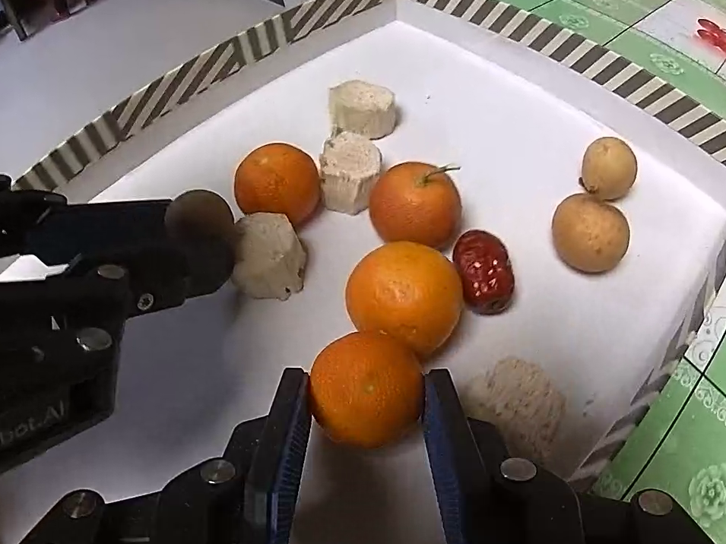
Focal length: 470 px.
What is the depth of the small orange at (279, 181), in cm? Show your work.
Actual size: about 3.2 cm
Edges: (236, 170), (320, 193)
Size in the image = sqrt((320 - 236)^2 + (193 - 170)^2) = 87 px
Distance = focal length * actual size / size in the image = 470 * 3.2 / 87 = 17.3 cm
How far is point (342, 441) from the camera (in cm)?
11.3
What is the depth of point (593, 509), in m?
0.068
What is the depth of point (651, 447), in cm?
11.9
